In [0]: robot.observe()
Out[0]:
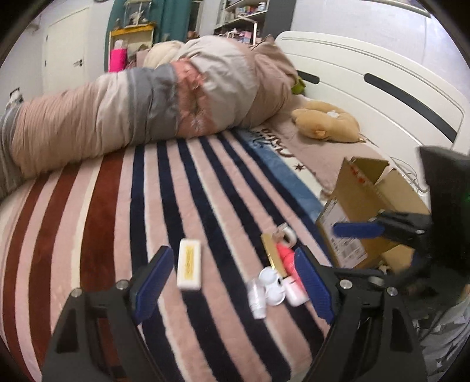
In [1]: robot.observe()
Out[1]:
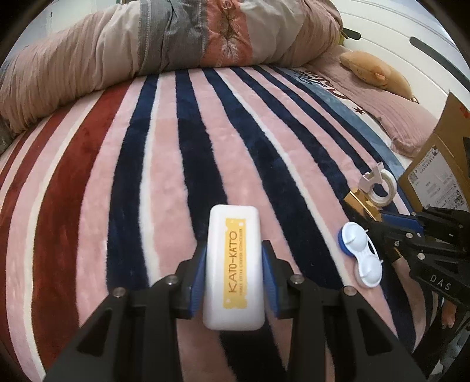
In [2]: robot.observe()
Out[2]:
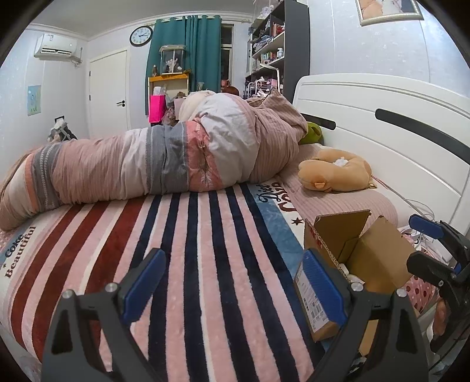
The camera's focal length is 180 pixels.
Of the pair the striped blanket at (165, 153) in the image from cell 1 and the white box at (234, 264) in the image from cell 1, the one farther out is the striped blanket.
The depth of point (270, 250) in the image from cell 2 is 0.43m.
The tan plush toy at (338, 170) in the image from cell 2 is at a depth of 0.52m.
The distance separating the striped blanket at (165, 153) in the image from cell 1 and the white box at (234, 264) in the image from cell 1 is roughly 0.13m.
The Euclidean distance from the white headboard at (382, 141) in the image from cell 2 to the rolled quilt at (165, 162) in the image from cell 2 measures 0.90m.
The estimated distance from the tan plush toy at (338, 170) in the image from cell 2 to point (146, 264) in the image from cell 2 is 0.60m.
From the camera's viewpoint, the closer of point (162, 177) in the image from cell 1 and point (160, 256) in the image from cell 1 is point (160, 256) in the image from cell 1.
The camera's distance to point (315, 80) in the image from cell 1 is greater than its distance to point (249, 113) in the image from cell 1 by 0.17m.
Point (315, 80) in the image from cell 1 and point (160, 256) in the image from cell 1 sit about 0.56m from each other.
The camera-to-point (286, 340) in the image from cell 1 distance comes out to 0.09m.
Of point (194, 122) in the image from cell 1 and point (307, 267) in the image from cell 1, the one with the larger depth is point (194, 122) in the image from cell 1.
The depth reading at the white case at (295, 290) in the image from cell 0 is 0.24m.
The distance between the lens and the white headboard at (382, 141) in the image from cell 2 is 0.56m.
